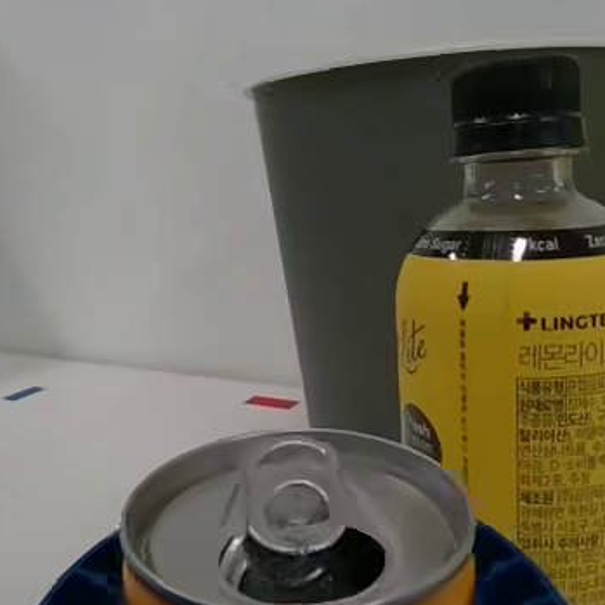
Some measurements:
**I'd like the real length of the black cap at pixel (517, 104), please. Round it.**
3 centimetres

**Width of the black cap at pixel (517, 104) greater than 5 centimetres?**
no

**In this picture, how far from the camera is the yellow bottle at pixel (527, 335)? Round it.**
14 centimetres

